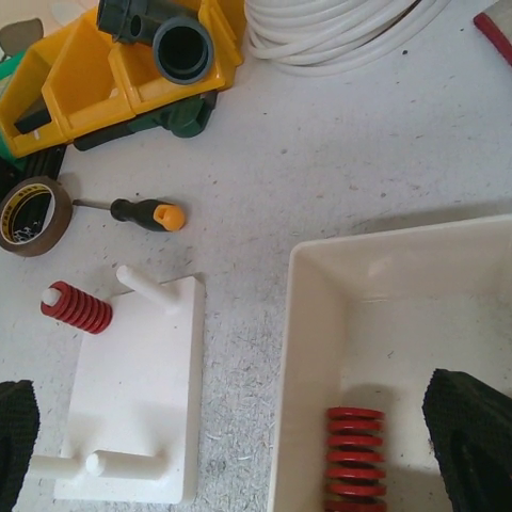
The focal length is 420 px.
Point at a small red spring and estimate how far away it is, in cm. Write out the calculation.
Location: (76, 308)
Opposite edges: (70, 323), (85, 292)
Size in pixels = √((85 − 70)² + (323 − 292)²) = 34 px
Physical size ≈ 2.7 cm
Depth = focal length × physical size ÷ size in pixels = 420 × 2.7 ÷ 34 = 33.4 cm
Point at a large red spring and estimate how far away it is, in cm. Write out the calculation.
Location: (355, 490)
Opposite edges: (328, 459), (383, 459)
Size in pixels = 383 − 328 = 55 px
Physical size ≈ 2.7 cm
Depth = focal length × physical size ÷ size in pixels = 420 × 2.7 ÷ 55 = 20.6 cm
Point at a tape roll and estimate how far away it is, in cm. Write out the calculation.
Location: (12, 240)
Opposite edges: (9, 251), (57, 183)
Size in pixels = √((57 − 9)² + (251 − 183)²) = 83 px
Physical size ≈ 9.7 cm
Depth = focal length × physical size ÷ size in pixels = 420 × 9.7 ÷ 83 = 49.1 cm
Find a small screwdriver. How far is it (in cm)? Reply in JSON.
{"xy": [152, 213], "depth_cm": 37.3}
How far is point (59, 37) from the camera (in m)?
0.59
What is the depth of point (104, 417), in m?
0.31
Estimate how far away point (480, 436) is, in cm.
7.5
